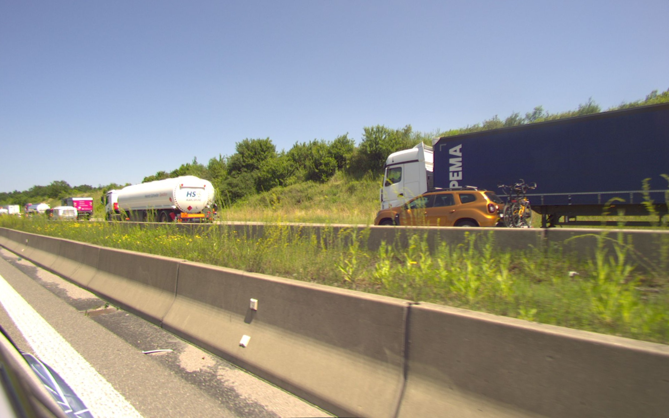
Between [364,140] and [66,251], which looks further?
[364,140]

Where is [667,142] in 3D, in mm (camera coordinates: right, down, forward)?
(9752, -1818, 10036)

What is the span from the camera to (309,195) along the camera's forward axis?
37.5 m

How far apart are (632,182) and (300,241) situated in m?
10.9

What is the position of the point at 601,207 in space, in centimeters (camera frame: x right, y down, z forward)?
(896, -2, 1142)

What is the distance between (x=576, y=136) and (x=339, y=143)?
3247cm

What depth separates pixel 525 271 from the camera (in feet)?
9.15

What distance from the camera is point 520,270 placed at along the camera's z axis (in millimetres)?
3053

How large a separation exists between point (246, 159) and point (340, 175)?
17691 millimetres

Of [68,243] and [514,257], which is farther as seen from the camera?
[68,243]

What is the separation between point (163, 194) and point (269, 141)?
30.2 meters

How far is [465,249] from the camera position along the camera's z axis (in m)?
3.58

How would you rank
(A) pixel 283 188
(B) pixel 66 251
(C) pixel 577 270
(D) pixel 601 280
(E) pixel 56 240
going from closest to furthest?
(D) pixel 601 280 < (C) pixel 577 270 < (B) pixel 66 251 < (E) pixel 56 240 < (A) pixel 283 188

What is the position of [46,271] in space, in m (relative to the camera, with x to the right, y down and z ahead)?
(-7.43, 1.63, 9.14)

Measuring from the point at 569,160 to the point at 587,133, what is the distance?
3.00ft

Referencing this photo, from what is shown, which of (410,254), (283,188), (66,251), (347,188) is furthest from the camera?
(283,188)

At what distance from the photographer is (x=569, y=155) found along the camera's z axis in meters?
11.5

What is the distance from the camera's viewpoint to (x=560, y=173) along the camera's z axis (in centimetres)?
1172

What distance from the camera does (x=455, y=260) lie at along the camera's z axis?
142 inches

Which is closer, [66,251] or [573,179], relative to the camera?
[66,251]

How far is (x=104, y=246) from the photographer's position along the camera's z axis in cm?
711

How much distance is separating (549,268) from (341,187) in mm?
33520

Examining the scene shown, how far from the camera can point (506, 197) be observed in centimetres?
958
